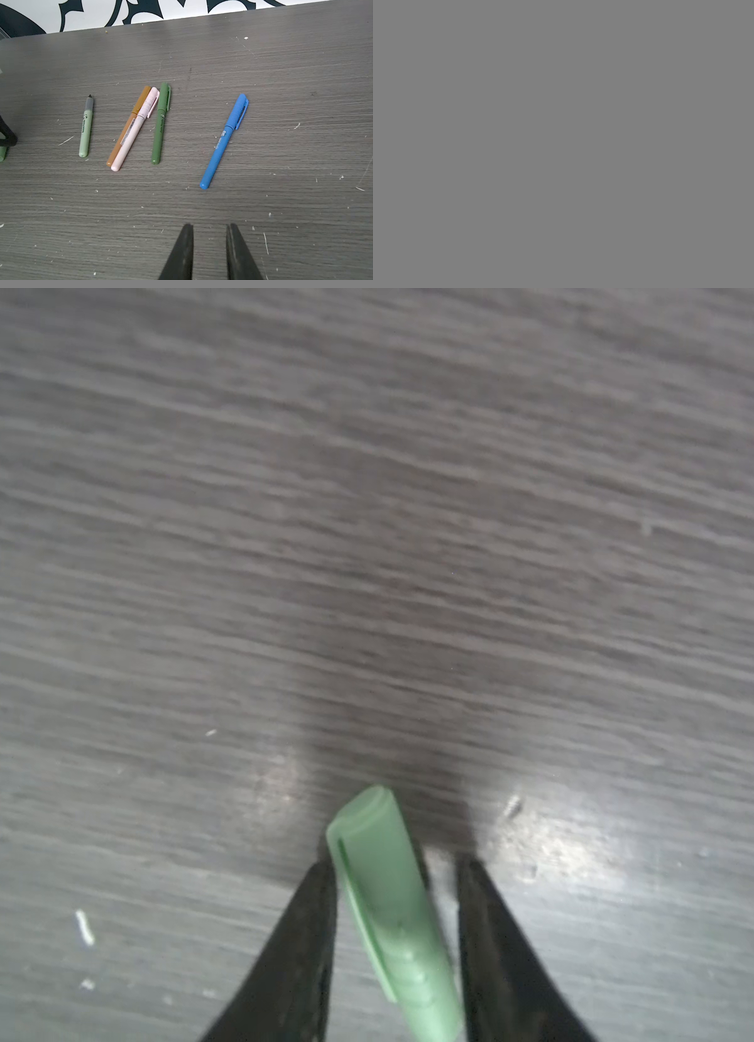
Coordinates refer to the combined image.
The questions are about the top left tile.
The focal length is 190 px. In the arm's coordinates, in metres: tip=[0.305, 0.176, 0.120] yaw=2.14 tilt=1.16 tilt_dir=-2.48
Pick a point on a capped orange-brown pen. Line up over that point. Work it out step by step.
Capped orange-brown pen: pixel (127, 125)
Where the gripper would land: (233, 259)
Gap right in the image ≈ -0.144 m
Gap up in the image ≈ 0.157 m
Image right, in the arm's axes = (cos(yaw), sin(yaw)) = (cos(2.14), sin(2.14)) = (-0.539, 0.842)
Image up, in the arm's axes = (-sin(yaw), cos(yaw)) = (-0.842, -0.539)
Move = gap right × image right + gap up × image up = -0.144 × (-0.539, 0.842) + 0.157 × (-0.842, -0.539) = (-0.055, -0.206) m
Target = tip + move = (0.305, 0.176) + (-0.055, -0.206) = (0.250, -0.030) m
Distance to move = √((-0.055)² + (-0.206)²) = 0.213 m
Lined up before the move (within 0.02 m)? 0.213 ≥ 0.02, so no
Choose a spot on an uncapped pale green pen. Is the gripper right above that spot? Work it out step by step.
Uncapped pale green pen: pixel (85, 128)
Where the gripper would land: (233, 259)
Gap right in the image ≈ -0.214 m
Gap up in the image ≈ 0.162 m
Image right, in the arm's axes = (cos(yaw), sin(yaw)) = (cos(2.14), sin(2.14)) = (-0.539, 0.842)
Image up, in the arm's axes = (-sin(yaw), cos(yaw)) = (-0.842, -0.539)
Move = gap right × image right + gap up × image up = -0.214 × (-0.539, 0.842) + 0.162 × (-0.842, -0.539) = (-0.021, -0.268) m
Target = tip + move = (0.305, 0.176) + (-0.021, -0.268) = (0.284, -0.092) m
Distance to move = √((-0.021)² + (-0.268)²) = 0.269 m
Lined up (within 0.02 m)? 0.269 ≥ 0.02, so no
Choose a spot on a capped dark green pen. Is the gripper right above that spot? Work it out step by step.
Capped dark green pen: pixel (160, 125)
Where the gripper would land: (233, 259)
Gap right in the image ≈ -0.091 m
Gap up in the image ≈ 0.152 m
Image right, in the arm's axes = (cos(yaw), sin(yaw)) = (cos(2.14), sin(2.14)) = (-0.539, 0.842)
Image up, in the arm's axes = (-sin(yaw), cos(yaw)) = (-0.842, -0.539)
Move = gap right × image right + gap up × image up = -0.091 × (-0.539, 0.842) + 0.152 × (-0.842, -0.539) = (-0.079, -0.159) m
Target = tip + move = (0.305, 0.176) + (-0.079, -0.159) = (0.226, 0.017) m
Distance to move = √((-0.079)² + (-0.159)²) = 0.178 m
Lined up (within 0.02 m)? 0.178 ≥ 0.02, so no
